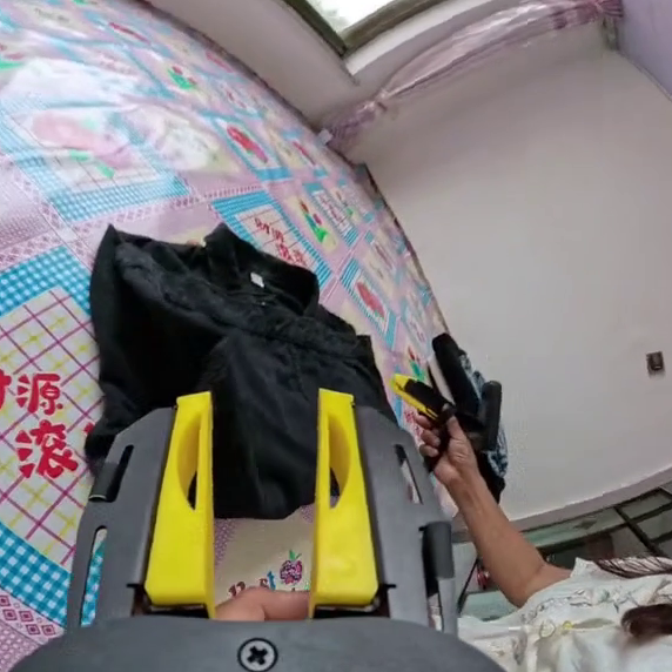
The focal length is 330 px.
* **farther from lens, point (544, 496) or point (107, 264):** Point (544, 496).
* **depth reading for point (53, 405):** 6.7 in.
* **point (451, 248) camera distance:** 68.5 in.
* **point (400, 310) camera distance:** 44.2 in.
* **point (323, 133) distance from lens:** 66.3 in.
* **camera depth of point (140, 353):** 9.5 in.
